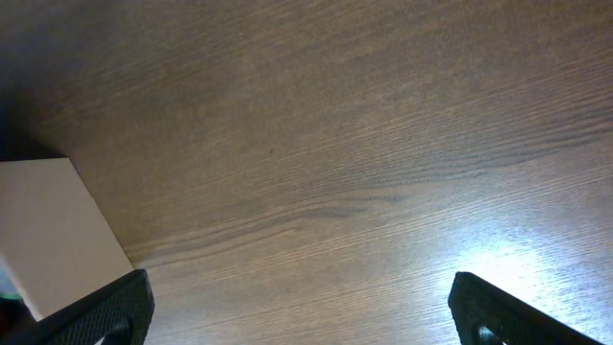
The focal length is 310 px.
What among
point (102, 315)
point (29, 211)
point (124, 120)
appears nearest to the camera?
point (102, 315)

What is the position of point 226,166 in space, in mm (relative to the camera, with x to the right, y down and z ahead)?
(-74, -5, 299)

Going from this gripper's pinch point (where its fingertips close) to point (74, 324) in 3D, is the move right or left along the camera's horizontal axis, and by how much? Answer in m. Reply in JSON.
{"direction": "left", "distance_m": 0.047}

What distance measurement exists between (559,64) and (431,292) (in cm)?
22.6

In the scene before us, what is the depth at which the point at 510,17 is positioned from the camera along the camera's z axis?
0.848 feet

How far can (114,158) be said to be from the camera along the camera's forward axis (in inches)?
12.27

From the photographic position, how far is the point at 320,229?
296mm

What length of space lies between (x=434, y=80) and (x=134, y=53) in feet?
0.923

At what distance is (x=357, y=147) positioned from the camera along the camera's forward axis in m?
0.284

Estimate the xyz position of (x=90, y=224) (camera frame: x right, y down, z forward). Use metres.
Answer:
(-0.210, 0.052, 0.303)

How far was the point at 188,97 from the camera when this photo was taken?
0.297 m

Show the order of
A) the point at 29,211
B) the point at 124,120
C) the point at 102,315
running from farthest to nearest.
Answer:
the point at 124,120, the point at 29,211, the point at 102,315

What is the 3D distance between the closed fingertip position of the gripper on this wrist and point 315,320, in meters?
0.239

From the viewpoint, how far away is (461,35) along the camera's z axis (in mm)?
264

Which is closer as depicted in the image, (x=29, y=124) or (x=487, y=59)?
(x=487, y=59)

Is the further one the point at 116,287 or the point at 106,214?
the point at 106,214

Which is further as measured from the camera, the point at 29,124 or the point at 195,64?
the point at 29,124

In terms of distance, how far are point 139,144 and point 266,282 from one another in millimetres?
186

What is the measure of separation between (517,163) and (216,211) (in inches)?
10.96

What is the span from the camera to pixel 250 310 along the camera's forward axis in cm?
31.2

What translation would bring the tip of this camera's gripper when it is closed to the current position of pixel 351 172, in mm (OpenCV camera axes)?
(45, -34, 192)

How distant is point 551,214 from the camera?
0.887ft

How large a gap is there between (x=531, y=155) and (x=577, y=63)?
0.082m

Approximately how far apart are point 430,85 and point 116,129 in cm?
30.2

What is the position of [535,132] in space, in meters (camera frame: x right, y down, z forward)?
(0.200, -0.033, 0.265)

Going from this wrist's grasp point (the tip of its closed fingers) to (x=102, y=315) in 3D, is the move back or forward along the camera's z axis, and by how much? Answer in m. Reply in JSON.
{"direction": "back", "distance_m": 0.024}

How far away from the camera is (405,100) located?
0.275 meters
